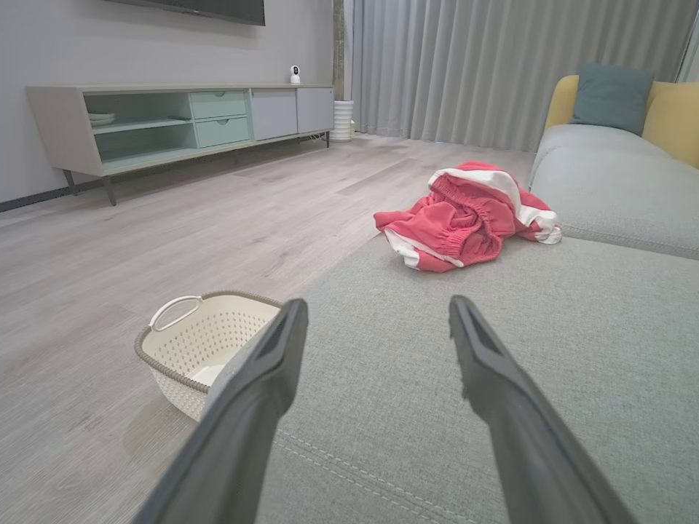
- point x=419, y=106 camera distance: 377.0 centimeters
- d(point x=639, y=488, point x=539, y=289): 20.5 centimeters
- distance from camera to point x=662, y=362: 25.8 centimeters
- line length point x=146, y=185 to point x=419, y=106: 281.8 centimeters
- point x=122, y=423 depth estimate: 65.2 centimeters
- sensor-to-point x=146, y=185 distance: 204.4 centimeters
